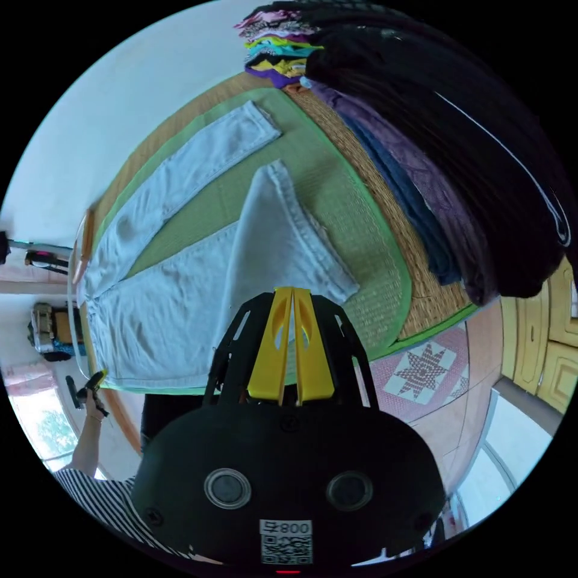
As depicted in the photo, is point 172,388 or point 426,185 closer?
point 426,185

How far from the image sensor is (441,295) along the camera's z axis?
0.22 meters

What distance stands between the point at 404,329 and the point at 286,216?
26.9 cm

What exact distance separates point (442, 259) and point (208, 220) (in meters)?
0.44

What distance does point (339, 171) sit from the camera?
0.847ft

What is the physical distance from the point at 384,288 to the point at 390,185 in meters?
0.18

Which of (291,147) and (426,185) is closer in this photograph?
(426,185)

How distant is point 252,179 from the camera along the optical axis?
293 mm

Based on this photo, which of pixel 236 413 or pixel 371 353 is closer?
pixel 236 413

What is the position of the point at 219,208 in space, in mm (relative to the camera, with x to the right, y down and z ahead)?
(-153, -179, 310)

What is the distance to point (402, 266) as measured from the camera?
9.15 inches

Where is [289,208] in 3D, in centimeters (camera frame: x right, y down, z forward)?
(-0.4, -14.6, 27.1)

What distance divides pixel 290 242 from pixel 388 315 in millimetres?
193

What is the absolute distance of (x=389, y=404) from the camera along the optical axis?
0.87 metres

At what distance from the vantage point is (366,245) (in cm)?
24.8

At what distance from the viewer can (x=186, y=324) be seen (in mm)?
320

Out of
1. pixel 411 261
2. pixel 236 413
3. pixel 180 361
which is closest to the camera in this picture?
pixel 236 413

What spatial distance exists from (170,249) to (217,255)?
16.1cm

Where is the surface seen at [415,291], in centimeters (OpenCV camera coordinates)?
(19.6, -0.3, 22.8)

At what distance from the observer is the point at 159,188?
0.38m

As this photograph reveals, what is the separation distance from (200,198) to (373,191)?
1.209 ft

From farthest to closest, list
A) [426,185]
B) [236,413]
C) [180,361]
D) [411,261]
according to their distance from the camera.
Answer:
[180,361]
[411,261]
[426,185]
[236,413]

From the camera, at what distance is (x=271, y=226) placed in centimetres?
27.7
